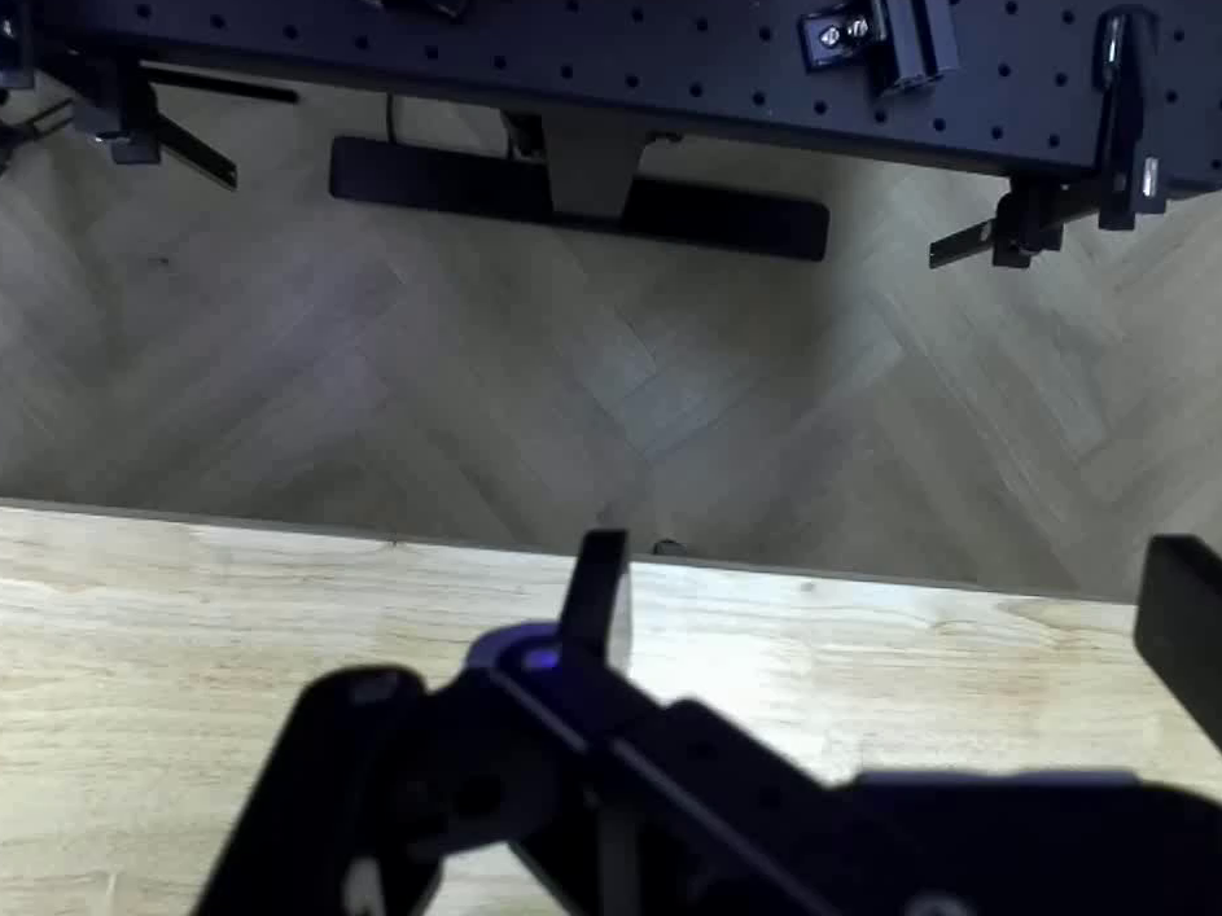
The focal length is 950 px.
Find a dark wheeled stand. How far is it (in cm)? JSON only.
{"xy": [744, 214], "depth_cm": 125.1}
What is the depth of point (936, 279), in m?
1.33
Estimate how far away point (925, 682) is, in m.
0.57
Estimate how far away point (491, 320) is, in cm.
123.9
